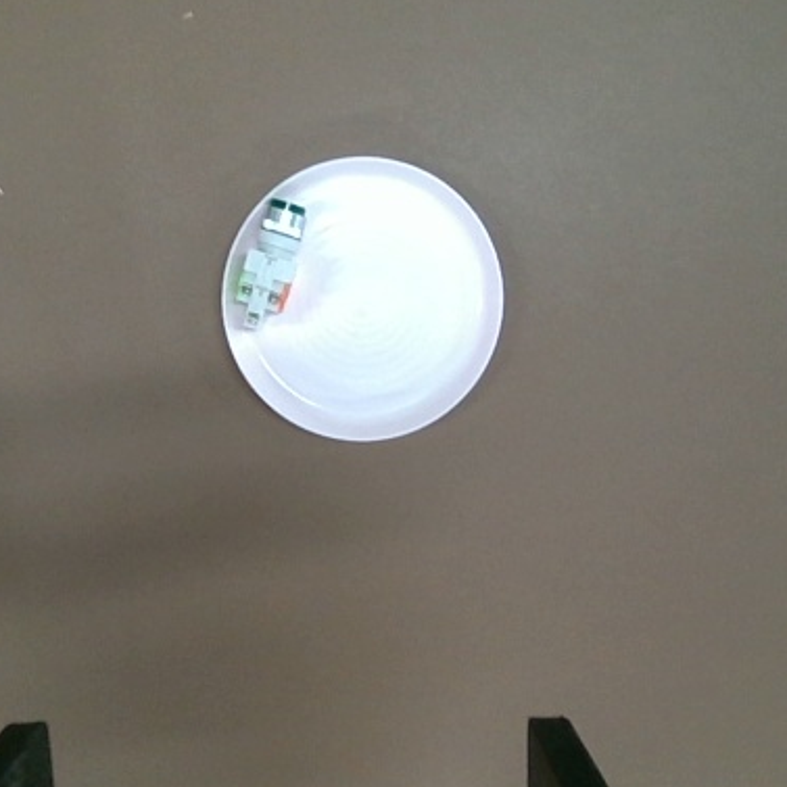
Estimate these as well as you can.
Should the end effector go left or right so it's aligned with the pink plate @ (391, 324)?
Right.
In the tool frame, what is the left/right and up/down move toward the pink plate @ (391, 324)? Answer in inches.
Right by 1.9 in, then up by 3.7 in.
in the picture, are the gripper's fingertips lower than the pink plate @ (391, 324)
Yes.
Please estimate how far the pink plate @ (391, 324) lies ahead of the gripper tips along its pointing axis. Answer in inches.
15.6 in.
